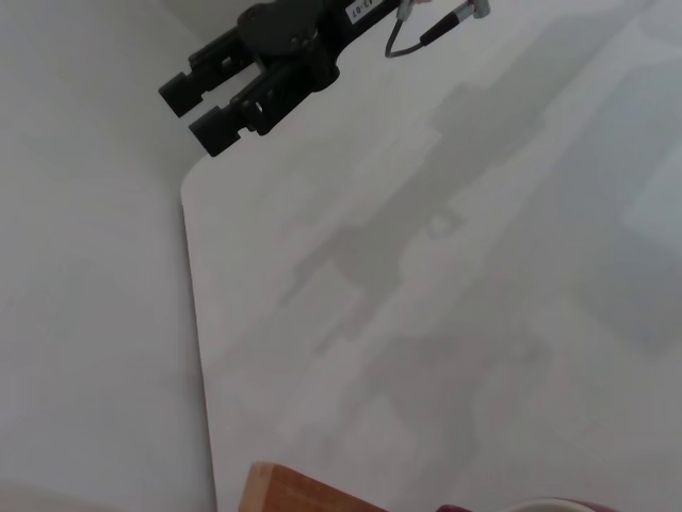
Query: What's the z-distance of the spot at pixel x=135, y=324 from the camera? In centimeters, please.
Result: Approximately 53.4 cm.
Query: What's the z-distance of the spot at pixel x=133, y=397 from the camera? In centimeters, please.
Result: Approximately 48.2 cm.
Query: What's the z-distance of the spot at pixel x=597, y=147 from the camera? In centimeters, please.
Result: Approximately 37.2 cm.
